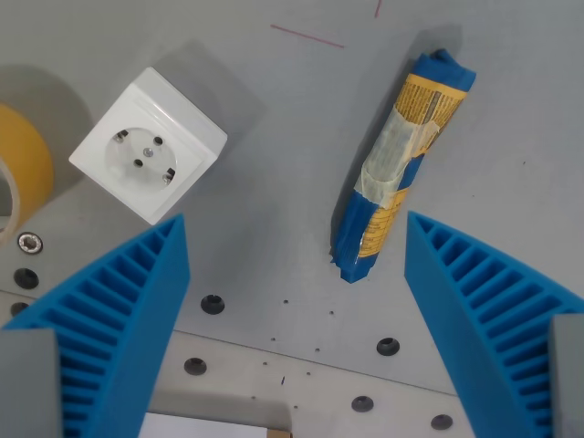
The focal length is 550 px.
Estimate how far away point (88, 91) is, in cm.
34.3
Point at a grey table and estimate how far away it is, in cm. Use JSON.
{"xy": [301, 136], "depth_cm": 35.5}
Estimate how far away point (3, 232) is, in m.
0.33
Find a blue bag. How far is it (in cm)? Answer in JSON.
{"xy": [400, 167], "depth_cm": 32.9}
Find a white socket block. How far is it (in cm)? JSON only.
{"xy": [148, 145], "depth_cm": 32.2}
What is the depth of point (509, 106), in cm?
34.7
